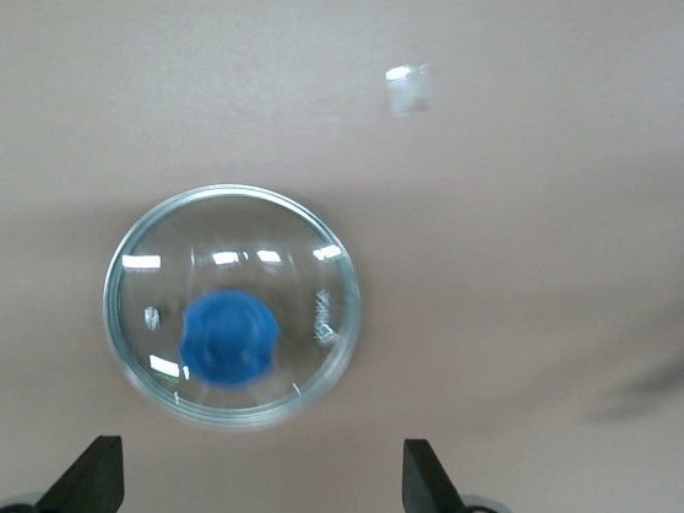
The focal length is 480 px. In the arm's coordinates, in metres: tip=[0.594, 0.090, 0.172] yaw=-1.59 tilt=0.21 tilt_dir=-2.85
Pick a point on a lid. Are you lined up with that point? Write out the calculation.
Lid: pixel (233, 296)
Spot straight below the gripper: (264, 310)
Error right in the image ~ -0.018 m
Error up in the image ~ 0.011 m
Image right, in the arm's axes = (cos(yaw), sin(yaw)) = (cos(-1.59), sin(-1.59)) = (-0.019, -1.000)
Image up, in the arm's axes = (-sin(yaw), cos(yaw)) = (1.000, -0.019)
Move = error right * image right + error up * image up = -0.018 * (-0.019, -1.000) + 0.011 * (1.000, -0.019) = (0.011, 0.018) m
Goal = tip + move = (0.594, 0.090) + (0.011, 0.018) = (0.605, 0.108) m
Length of the move = sqrt(0.011**2 + 0.018**2) = 0.021 m
Lined up (within 0.02 m)? 0.021 >= 0.02, so no
